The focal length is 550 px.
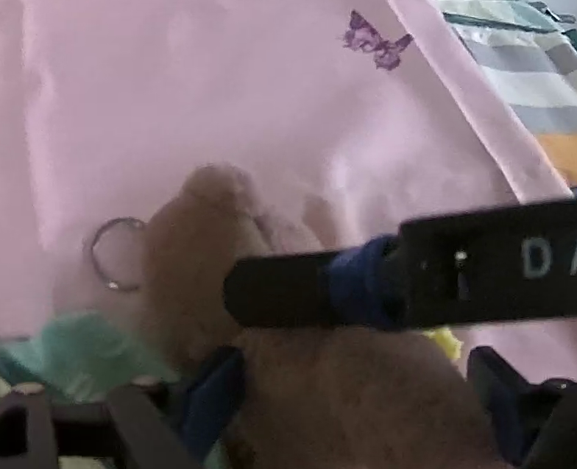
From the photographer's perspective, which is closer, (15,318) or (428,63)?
(15,318)

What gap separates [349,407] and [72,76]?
213 mm

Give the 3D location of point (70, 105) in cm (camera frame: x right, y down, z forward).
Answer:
(-10.5, -5.9, 24.1)

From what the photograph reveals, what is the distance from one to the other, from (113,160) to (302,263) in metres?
0.137

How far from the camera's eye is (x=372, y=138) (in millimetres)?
285

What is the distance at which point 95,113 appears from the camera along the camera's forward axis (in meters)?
0.243

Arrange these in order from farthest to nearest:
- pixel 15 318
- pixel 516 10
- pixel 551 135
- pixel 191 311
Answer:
pixel 516 10, pixel 551 135, pixel 15 318, pixel 191 311

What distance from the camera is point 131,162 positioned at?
0.768 feet

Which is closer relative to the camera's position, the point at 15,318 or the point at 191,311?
the point at 191,311

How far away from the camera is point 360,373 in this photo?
12.1cm

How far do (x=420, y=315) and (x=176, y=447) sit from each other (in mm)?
44

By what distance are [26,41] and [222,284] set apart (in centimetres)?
19.8

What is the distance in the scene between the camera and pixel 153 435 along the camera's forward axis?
0.268 ft

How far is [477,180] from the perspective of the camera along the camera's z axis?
0.291m

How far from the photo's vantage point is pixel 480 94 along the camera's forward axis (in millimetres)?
343

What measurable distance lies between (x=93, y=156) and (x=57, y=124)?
26 millimetres

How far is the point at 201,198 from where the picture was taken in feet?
0.539

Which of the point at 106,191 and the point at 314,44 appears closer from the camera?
the point at 106,191

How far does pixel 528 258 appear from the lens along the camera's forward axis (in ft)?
0.248

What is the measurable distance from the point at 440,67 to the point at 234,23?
0.456 feet

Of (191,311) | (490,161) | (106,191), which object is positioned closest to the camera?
(191,311)

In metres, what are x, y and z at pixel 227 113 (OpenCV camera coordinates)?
(-0.031, -0.059, 0.266)

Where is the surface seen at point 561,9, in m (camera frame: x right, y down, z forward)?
(0.587, -0.500, 1.027)
